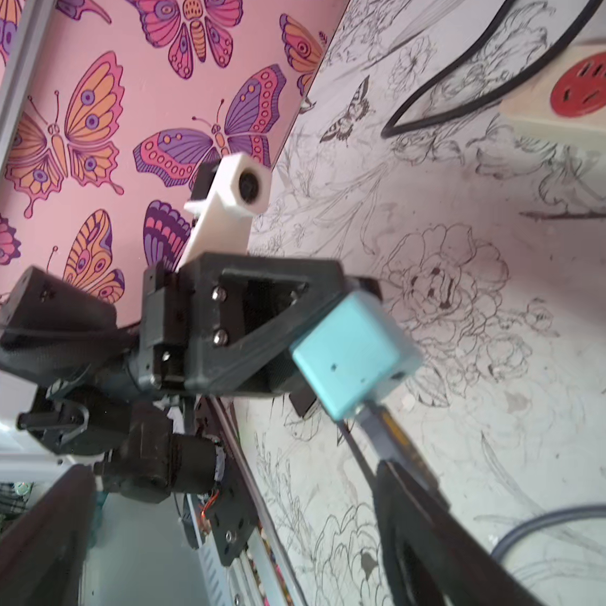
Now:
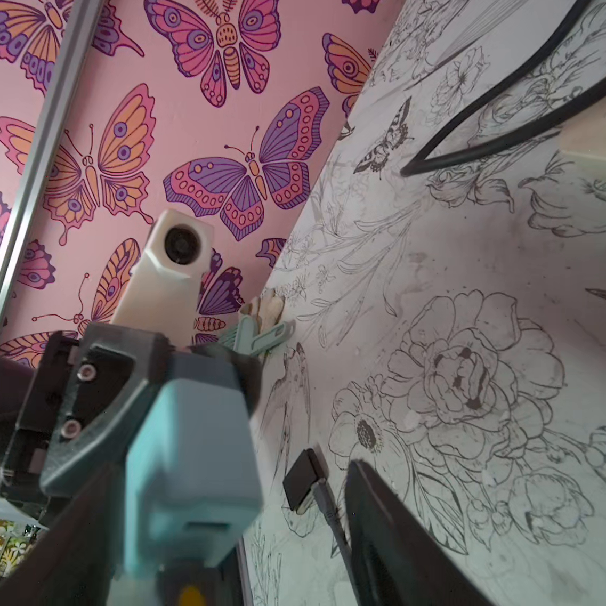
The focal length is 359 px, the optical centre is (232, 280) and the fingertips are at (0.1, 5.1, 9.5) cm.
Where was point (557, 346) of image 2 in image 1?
[502, 253]
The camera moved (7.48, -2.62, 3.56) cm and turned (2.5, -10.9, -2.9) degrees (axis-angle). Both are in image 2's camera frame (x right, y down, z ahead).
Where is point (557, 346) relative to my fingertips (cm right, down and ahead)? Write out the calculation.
In image 1: (502, 253)
Lens distortion: small
With the camera's turn undone = (502, 253) rotated by (-2.5, 10.9, 2.9) degrees = (629, 283)
Disparity in x = 629 - 557 = 72 px
Pixels from centre = 629 - 232 = 397 px
Depth = (focal length * move right - pixels from centre * move ahead) / disparity = (359 * 7.48 - 397 * 3.56) / 72 = (2685.32 - 1413.32) / 72 = 1272 / 72 = 17.7 cm
Right of the camera ≈ 16.1 cm
Down from the camera ≈ 3.0 cm
Offset = (right, down, depth) - fingertips = (16.1, 3.0, 17.7) - (0.1, 5.1, 9.5) = (16.0, -2.1, 8.2) cm
Would closing now pinch that exact spot? no
